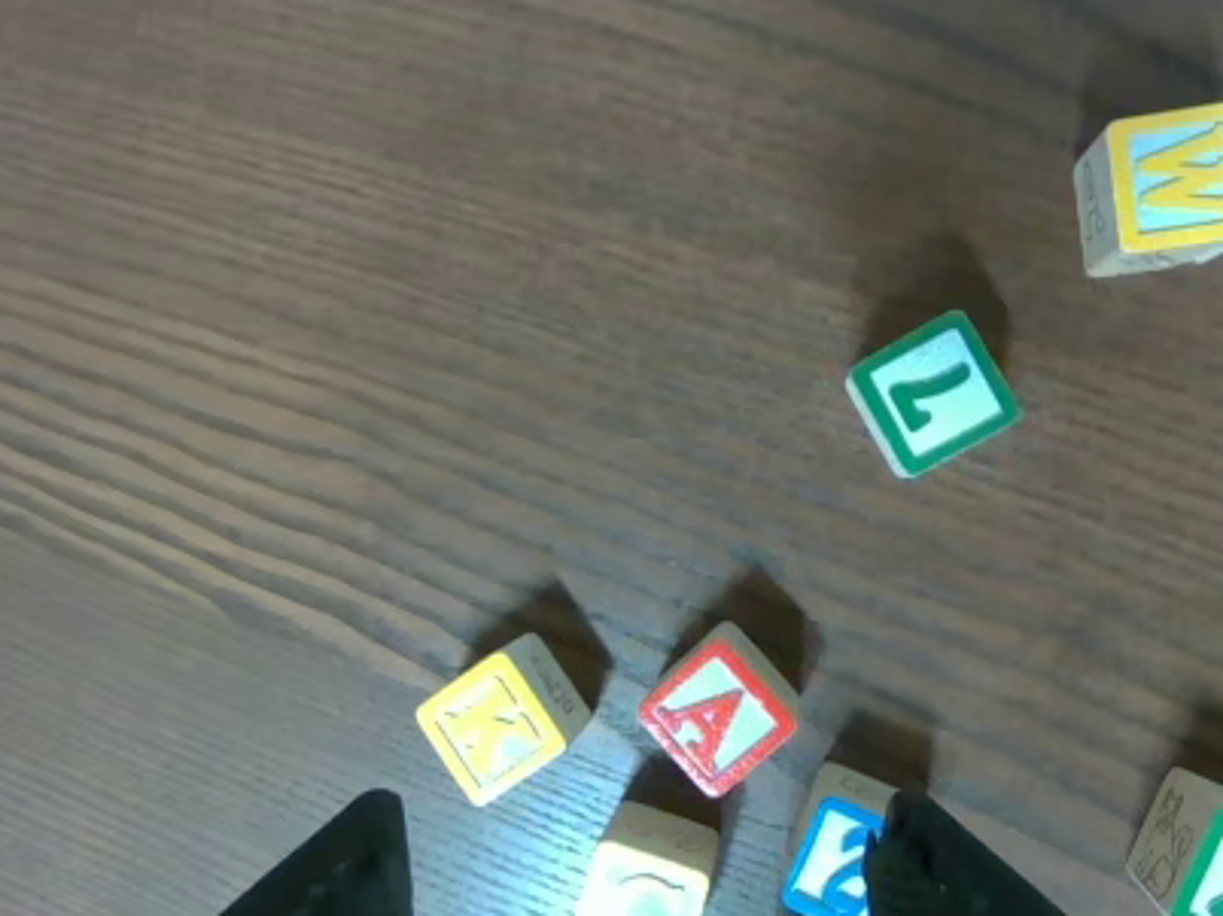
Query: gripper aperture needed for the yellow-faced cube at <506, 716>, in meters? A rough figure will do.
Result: 0.04 meters
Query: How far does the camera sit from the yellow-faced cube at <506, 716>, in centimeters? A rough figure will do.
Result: 25 centimeters
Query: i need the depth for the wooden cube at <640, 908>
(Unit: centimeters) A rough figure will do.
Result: 24 centimeters
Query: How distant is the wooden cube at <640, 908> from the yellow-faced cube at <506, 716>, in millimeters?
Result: 58 millimeters
